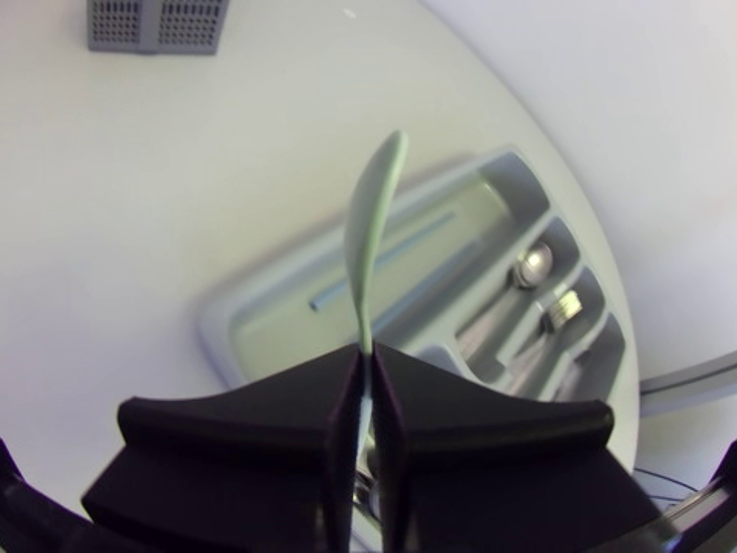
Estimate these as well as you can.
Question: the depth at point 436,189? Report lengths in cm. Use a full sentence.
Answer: From the lens, point 436,189 is about 26.6 cm away.

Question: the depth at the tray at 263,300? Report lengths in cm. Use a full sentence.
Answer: From the lens, the tray at 263,300 is about 20.1 cm away.

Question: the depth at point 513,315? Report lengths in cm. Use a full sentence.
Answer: From the lens, point 513,315 is about 31.4 cm away.

